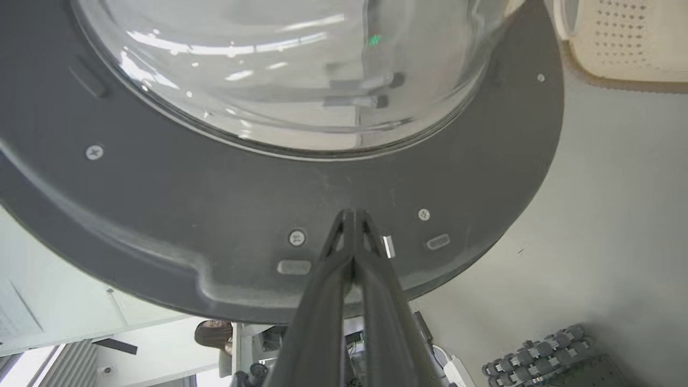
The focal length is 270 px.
Q1. Please tell me whether the point at (626, 162) or the point at (515, 313) is farther from the camera.
1: the point at (515, 313)
2: the point at (626, 162)
A1. 1: the point at (515, 313)

Q2. Please tell me whether the point at (616, 159) or the point at (491, 315) is farther from the camera.
1: the point at (616, 159)
2: the point at (491, 315)
A2. 2: the point at (491, 315)

Q3. Please tell me whether the point at (629, 151) or the point at (562, 287) is farther from the camera.
1: the point at (629, 151)
2: the point at (562, 287)
A3. 2: the point at (562, 287)

Q4. How far are the point at (616, 159) and the point at (629, 151) from each other in mm?
A4. 18 mm

Q5. If I'm looking through this camera, how far away is the point at (595, 303)?
1: 566 mm
2: 381 mm
A5. 2: 381 mm

Q6. How far does the point at (491, 315) sit from the point at (562, 287)?
1: 363 mm
2: 177 mm
A6. 2: 177 mm

Q7. What's the length of the vector from the point at (626, 162) to the point at (595, 303)?
1: 37 mm
2: 118 mm
3: 66 mm
4: 212 mm
A7. 4: 212 mm

